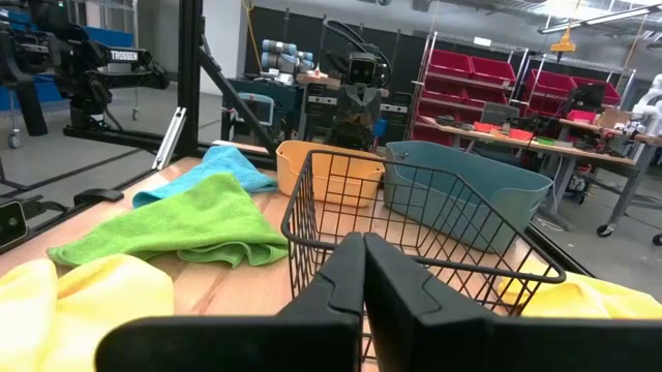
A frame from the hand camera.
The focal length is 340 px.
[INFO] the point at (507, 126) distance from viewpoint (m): 2.934
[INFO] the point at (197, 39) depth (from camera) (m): 0.666
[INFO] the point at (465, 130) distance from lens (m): 2.845
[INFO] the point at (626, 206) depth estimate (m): 2.922
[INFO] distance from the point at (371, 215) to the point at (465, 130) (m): 2.592
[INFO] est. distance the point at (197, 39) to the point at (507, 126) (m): 2.909
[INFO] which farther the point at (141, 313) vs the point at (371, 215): point at (371, 215)
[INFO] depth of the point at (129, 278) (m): 0.290
